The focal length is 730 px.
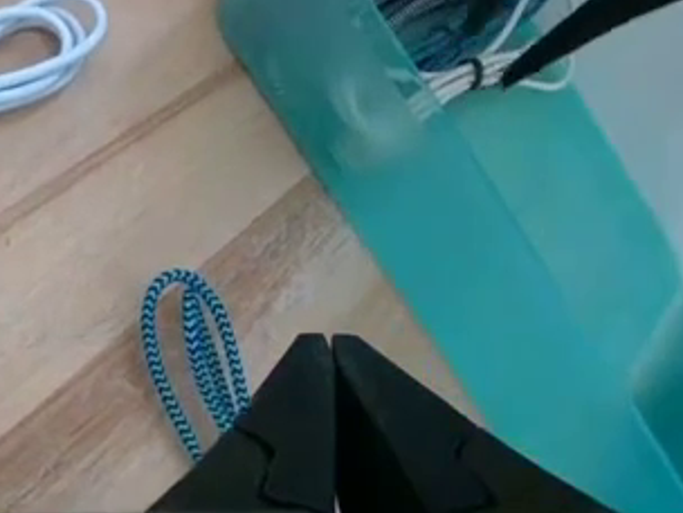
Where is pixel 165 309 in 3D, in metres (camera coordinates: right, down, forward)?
(-0.052, 0.015, 0.209)

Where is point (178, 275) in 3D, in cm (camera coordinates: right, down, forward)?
(-4.7, 0.5, 20.7)

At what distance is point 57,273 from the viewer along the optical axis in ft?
0.639

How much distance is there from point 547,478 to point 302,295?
0.585 feet

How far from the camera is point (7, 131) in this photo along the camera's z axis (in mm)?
193

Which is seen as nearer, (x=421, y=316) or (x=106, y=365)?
(x=106, y=365)

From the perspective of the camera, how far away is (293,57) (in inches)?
8.88

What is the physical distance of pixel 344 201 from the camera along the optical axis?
9.93 inches

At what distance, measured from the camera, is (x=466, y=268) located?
23.2 centimetres

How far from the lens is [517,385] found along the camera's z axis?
0.244 m

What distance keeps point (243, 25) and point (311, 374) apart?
17.0 centimetres

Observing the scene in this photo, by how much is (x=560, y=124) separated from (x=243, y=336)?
194 mm

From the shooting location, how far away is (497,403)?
0.257 meters

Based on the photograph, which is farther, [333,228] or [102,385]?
[333,228]

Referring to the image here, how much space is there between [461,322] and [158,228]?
0.104 m

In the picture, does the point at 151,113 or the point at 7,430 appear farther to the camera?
the point at 151,113

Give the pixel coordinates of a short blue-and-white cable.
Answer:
(185,349)

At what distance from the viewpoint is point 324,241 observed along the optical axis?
0.831ft
